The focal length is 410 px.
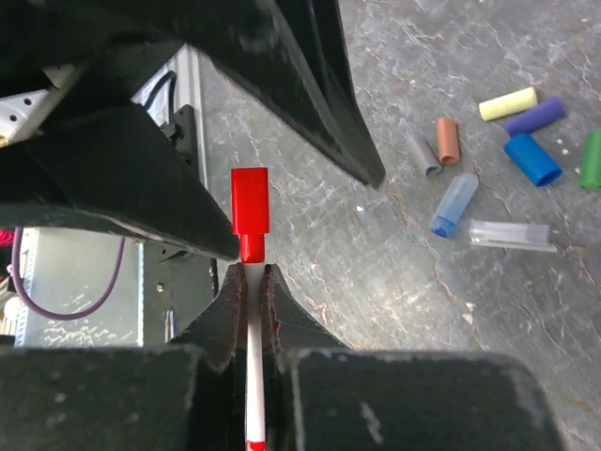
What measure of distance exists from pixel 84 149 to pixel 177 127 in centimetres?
38.1

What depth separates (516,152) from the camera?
0.824ft

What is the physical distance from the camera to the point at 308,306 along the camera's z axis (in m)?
0.32

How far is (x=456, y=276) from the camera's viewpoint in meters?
0.26

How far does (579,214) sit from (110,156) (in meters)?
0.24

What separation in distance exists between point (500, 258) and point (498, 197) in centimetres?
3.8

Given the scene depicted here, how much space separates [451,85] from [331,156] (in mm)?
221

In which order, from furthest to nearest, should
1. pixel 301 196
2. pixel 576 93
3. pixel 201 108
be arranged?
pixel 201 108 → pixel 301 196 → pixel 576 93

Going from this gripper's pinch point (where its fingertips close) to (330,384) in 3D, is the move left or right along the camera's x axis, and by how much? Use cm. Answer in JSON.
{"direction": "right", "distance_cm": 1.8}

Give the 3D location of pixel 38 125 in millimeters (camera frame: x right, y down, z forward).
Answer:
(-84, -32, 121)

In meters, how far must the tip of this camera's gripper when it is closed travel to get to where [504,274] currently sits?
0.17

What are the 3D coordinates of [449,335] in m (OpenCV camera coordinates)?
(0.089, 0.067, 0.255)

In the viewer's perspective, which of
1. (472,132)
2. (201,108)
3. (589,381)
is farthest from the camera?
(201,108)

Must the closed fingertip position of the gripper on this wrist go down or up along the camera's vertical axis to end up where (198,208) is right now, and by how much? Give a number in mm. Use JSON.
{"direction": "up", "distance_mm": 25}

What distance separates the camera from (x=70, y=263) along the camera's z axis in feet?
1.98

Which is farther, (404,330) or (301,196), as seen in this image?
(301,196)

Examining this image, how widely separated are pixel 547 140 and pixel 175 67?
47.6 centimetres

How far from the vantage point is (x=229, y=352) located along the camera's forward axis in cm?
6.9

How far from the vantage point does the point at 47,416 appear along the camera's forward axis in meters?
0.03

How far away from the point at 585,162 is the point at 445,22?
0.16m

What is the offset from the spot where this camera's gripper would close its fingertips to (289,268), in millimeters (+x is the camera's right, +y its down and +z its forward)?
(6, 19, 195)

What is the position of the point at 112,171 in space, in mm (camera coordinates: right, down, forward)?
(-66, -19, 137)

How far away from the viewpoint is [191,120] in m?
0.48

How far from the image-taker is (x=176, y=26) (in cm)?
7.3

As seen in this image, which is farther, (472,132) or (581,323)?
(472,132)

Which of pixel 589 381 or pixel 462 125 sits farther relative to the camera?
pixel 462 125

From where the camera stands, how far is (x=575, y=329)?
0.22 m
